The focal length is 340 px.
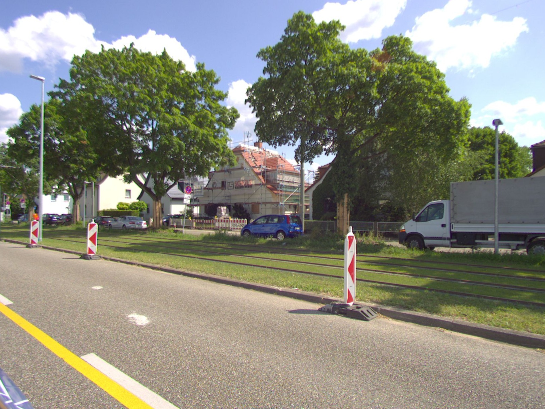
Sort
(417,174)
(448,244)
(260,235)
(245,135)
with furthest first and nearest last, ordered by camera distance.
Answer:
(245,135), (417,174), (260,235), (448,244)

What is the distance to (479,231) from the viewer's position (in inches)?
504

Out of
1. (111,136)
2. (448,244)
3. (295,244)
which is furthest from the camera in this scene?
(111,136)

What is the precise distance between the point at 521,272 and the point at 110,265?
11.4 m

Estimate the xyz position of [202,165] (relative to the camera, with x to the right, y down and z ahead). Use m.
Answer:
(-7.14, -3.92, 34.55)

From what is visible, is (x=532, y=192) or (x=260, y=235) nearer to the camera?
(x=532, y=192)

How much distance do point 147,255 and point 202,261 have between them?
2721mm

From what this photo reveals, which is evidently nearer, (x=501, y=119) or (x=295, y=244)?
(x=501, y=119)

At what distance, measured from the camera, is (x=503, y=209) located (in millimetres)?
12390

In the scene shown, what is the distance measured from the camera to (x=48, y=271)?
8421 mm

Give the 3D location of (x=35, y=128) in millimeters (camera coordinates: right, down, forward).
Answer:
(-24363, -7573, 34197)

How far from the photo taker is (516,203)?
12.2 metres

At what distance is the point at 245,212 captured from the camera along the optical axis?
39618 mm

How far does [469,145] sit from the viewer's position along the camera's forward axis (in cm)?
1443

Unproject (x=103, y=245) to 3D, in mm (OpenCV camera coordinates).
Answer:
(-8598, 2017, 16979)

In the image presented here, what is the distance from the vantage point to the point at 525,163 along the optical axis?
138 feet

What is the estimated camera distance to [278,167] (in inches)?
1566

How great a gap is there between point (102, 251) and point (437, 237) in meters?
13.3

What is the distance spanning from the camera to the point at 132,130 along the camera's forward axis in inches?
1089

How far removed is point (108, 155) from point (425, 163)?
2268 cm

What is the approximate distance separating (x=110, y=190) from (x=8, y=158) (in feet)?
60.1

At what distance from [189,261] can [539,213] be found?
38.6 ft
